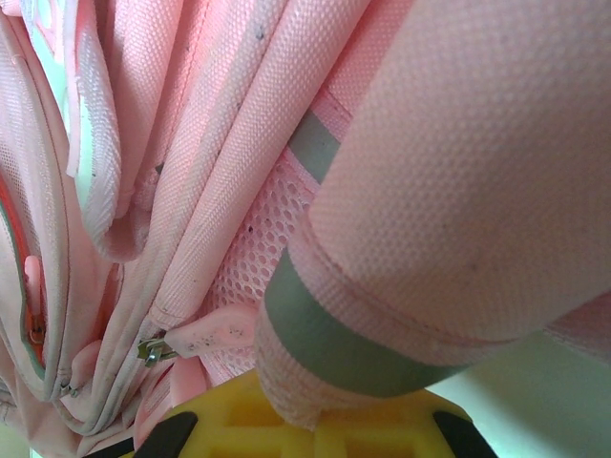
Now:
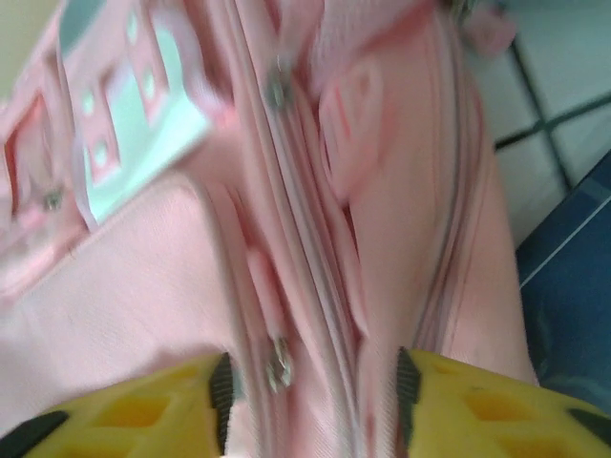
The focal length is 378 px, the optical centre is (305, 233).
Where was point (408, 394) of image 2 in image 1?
on the gripper
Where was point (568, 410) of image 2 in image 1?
on the gripper
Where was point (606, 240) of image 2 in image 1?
out of view
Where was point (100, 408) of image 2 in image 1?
on the gripper
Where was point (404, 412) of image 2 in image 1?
on the gripper
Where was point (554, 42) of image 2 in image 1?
out of view
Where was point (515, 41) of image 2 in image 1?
out of view
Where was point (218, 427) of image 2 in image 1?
on the gripper
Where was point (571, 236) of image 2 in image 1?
out of view
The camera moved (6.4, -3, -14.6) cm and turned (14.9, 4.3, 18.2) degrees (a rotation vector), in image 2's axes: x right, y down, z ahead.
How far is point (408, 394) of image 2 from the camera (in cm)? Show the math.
In image 1: it moves with the camera, so can't triangulate
Estimated depth ≈ 8.6 cm
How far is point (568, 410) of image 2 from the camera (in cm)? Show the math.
In image 1: it moves with the camera, so can't triangulate
Estimated depth ≈ 6.1 cm
